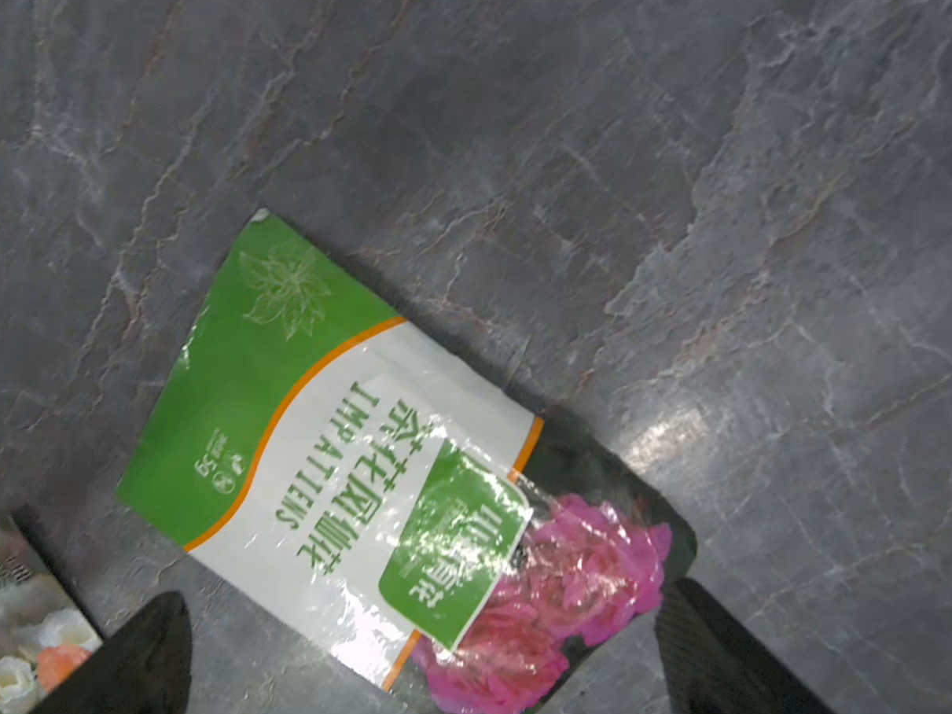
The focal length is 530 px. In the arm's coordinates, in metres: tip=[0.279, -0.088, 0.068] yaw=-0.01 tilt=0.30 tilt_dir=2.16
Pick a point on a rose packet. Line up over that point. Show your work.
Rose packet: at (434, 530)
Spot straight below the gripper: (456, 485)
Error right in the picture ≈ -0.007 m
Error up in the picture ≈ -0.014 m
Picture right, in the arm's axes = (cos(yaw), sin(yaw)) = (cos(-0.01), sin(-0.01)) = (1.000, -0.010)
Picture up, in the arm's axes = (-sin(yaw), cos(yaw)) = (0.010, 1.000)
Move = error right × picture right + error up × picture up = -0.007 × (1.000, -0.010) + (-0.014) × (0.010, 1.000) = (-0.007, -0.014) m
New position = tip + move = (0.279, -0.088) + (-0.007, -0.014) = (0.272, -0.102) m
Distance to move = √((-0.007)² + (-0.014)²) = 0.016 m
Lined up before the move (within 0.02 m)? 0.016 < 0.02, so yes
